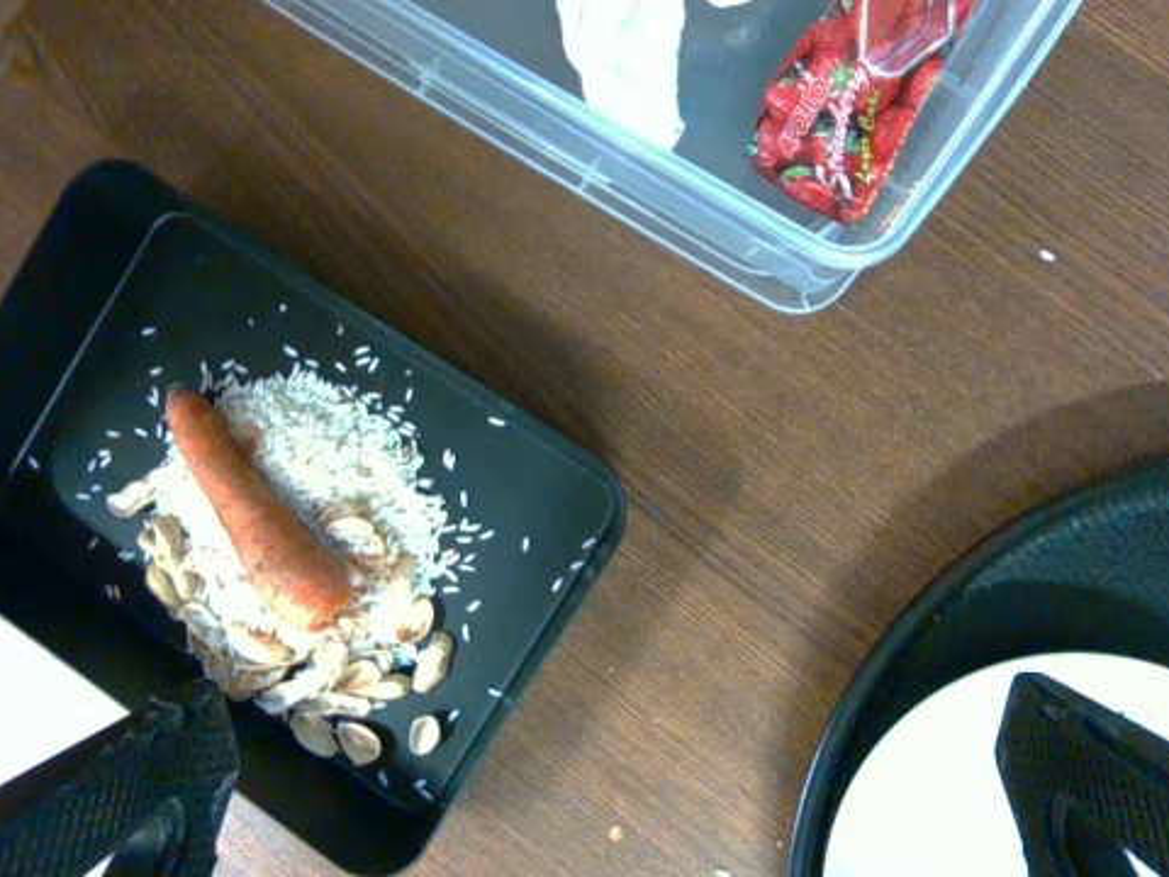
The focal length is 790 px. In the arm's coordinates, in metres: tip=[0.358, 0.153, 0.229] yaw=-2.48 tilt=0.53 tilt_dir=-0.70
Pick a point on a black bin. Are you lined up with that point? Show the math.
Black bin: at (52, 342)
Spot straight below the gripper: (686, 555)
Gap right in the image ≈ -0.288 m
Gap up in the image ≈ 0.092 m
Image right, in the arm's axes = (cos(yaw), sin(yaw)) = (cos(-2.48), sin(-2.48)) = (-0.789, -0.614)
Image up, in the arm's axes = (-sin(yaw), cos(yaw)) = (0.614, -0.789)
Move = gap right * image right + gap up * image up = -0.288 * (-0.789, -0.614) + 0.092 * (0.614, -0.789) = (0.284, 0.104) m
Goal = tip + move = (0.358, 0.153) + (0.284, 0.104) = (0.642, 0.257) m
Distance to move = sqrt(0.284^2 + 0.104^2) = 0.302 m
Lined up (within 0.02 m)? 0.302 >= 0.02, so no
